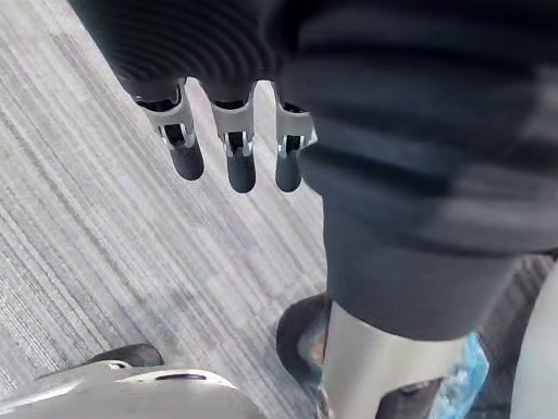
<question>Let me know the depth of pixel <151, 293>. Answer in centimeters.</question>
<answer>Approximately 56 centimeters</answer>
<question>Let me know the depth of pixel <62, 348>. Answer in centimeters.</question>
<answer>Approximately 49 centimeters</answer>
<question>Let me know the depth of pixel <244, 59>. Answer in centimeters.</question>
<answer>Approximately 7 centimeters</answer>
<question>Let me know the depth of pixel <50, 77>. Answer in centimeters.</question>
<answer>Approximately 60 centimeters</answer>
<question>Let me know the depth of pixel <155, 402>. Answer in centimeters.</question>
<answer>Approximately 19 centimeters</answer>
<question>Let me know the depth of pixel <156, 285>. Answer in centimeters.</question>
<answer>Approximately 57 centimeters</answer>
<question>distance from camera to pixel <214, 88>, in centimeters?</question>
<answer>Approximately 11 centimeters</answer>
